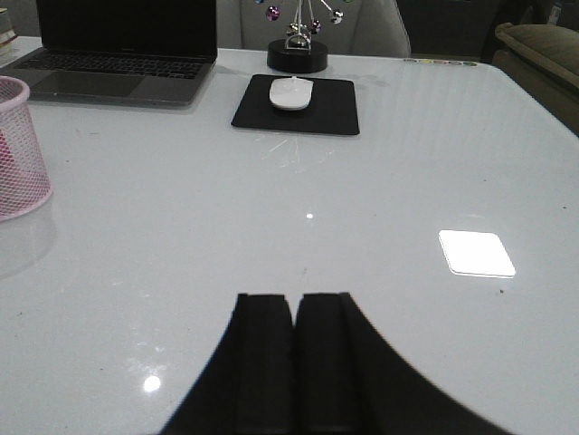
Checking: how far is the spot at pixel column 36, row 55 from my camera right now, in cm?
Roughly 72.9cm from the viewpoint.

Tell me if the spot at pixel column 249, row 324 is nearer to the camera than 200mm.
yes

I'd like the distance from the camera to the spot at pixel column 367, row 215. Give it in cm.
Maybe 41.9cm.

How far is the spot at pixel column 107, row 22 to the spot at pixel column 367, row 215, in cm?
I get 59.6cm.

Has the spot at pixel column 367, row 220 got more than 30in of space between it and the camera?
no

